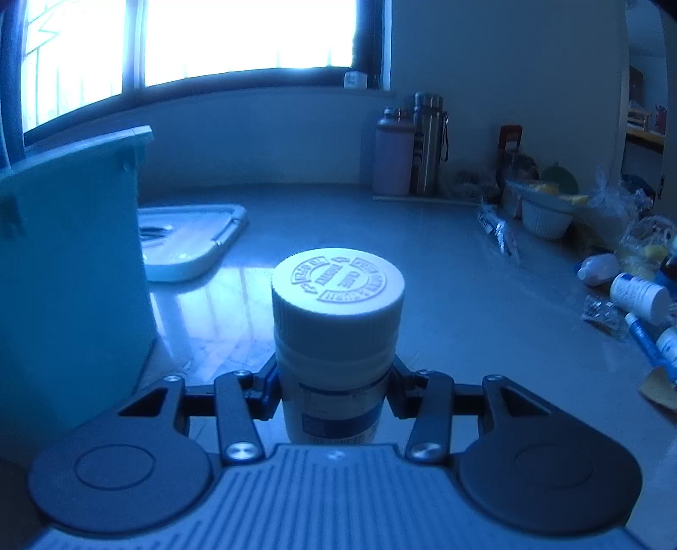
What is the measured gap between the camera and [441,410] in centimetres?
7.3

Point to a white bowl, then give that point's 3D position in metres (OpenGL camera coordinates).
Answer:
[545, 216], at (0.378, 0.122, -0.473)

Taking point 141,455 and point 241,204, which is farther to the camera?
point 241,204

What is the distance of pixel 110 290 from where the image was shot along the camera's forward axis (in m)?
0.160

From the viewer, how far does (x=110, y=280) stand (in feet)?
0.523

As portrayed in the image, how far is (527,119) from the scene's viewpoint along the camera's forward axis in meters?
0.640

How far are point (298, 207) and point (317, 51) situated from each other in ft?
1.816

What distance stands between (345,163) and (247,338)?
1.898 ft

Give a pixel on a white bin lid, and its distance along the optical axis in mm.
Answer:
(186, 241), 391 mm

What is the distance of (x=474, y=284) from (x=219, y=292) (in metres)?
0.289

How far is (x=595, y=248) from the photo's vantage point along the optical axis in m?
0.406

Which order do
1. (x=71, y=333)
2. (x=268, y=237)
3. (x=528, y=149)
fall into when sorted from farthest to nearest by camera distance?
(x=528, y=149)
(x=268, y=237)
(x=71, y=333)

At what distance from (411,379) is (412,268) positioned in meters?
0.289

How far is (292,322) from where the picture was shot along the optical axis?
0.086m

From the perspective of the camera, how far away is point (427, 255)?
40.9 centimetres

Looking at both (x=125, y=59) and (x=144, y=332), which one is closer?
(x=144, y=332)

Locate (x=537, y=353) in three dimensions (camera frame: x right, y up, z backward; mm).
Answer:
(184, -65, -243)

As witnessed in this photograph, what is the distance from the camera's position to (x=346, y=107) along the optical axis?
2.144ft

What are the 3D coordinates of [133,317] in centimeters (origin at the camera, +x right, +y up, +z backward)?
(-15.0, -2.5, -19.5)

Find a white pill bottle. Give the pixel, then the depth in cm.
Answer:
(337, 339), 8.4 cm
